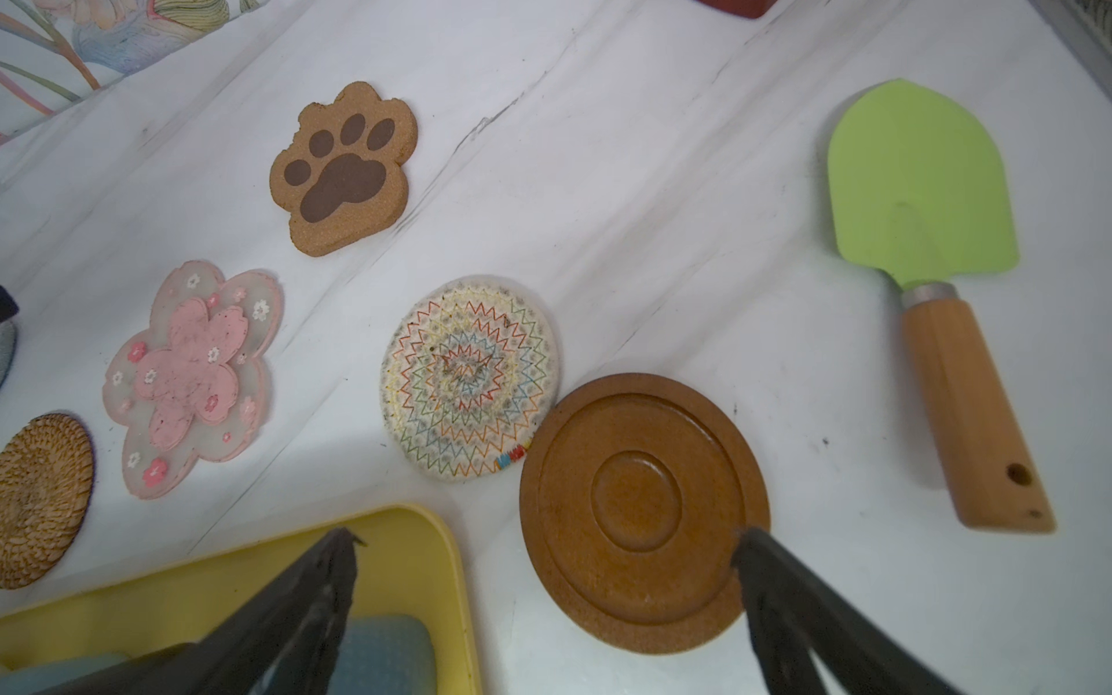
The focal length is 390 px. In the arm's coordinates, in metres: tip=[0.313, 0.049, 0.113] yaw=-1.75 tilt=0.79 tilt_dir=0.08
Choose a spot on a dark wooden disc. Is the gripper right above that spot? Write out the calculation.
Dark wooden disc: at (637, 500)
Going straight down, the gripper lands at: (587, 501)
Gap right in the image ≈ 0.023 m
Gap up in the image ≈ 0.001 m
Image right, in the arm's axes = (cos(yaw), sin(yaw)) = (cos(-1.75), sin(-1.75)) = (-0.178, -0.984)
Image up, in the arm's axes = (-sin(yaw), cos(yaw)) = (0.984, -0.178)
Move = gap right * image right + gap up * image up = 0.023 * (-0.178, -0.984) + 0.001 * (0.984, -0.178) = (-0.003, -0.023) m
New position = tip + move = (0.313, 0.049) + (-0.003, -0.023) = (0.310, 0.026) m
Length of the move = sqrt((-0.003)^2 + (-0.023)^2) = 0.023 m
Lined up (within 0.02 m)? 0.023 >= 0.02, so no
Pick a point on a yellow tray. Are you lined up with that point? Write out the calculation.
Yellow tray: at (414, 578)
Going straight down, the gripper lands at: (587, 501)
Gap right in the image ≈ -0.090 m
Gap up in the image ≈ -0.037 m
Image right, in the arm's axes = (cos(yaw), sin(yaw)) = (cos(-1.75), sin(-1.75)) = (-0.178, -0.984)
Image up, in the arm's axes = (-sin(yaw), cos(yaw)) = (0.984, -0.178)
Move = gap right * image right + gap up * image up = -0.090 * (-0.178, -0.984) + (-0.037) * (0.984, -0.178) = (-0.020, 0.095) m
New position = tip + move = (0.313, 0.049) + (-0.020, 0.095) = (0.293, 0.144) m
Length of the move = sqrt((-0.020)^2 + 0.095^2) = 0.097 m
Lined up (within 0.02 m)? 0.097 >= 0.02, so no
